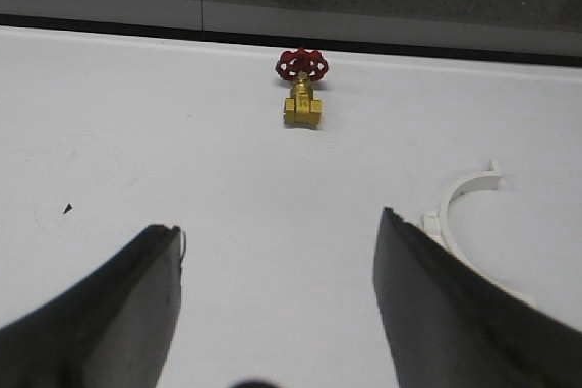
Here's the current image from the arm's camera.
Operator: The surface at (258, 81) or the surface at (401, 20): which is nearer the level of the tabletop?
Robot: surface at (258, 81)
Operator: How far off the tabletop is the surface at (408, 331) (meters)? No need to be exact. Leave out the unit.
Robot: 0.24
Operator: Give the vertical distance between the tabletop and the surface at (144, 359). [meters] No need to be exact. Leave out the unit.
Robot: 0.24
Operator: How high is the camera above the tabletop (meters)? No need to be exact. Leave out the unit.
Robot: 0.34
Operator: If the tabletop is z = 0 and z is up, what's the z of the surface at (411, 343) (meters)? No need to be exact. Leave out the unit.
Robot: 0.24
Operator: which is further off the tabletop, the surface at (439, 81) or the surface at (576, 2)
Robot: surface at (576, 2)
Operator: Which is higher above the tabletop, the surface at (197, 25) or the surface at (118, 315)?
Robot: surface at (118, 315)
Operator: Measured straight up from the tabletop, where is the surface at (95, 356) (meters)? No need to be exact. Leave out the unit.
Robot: 0.26
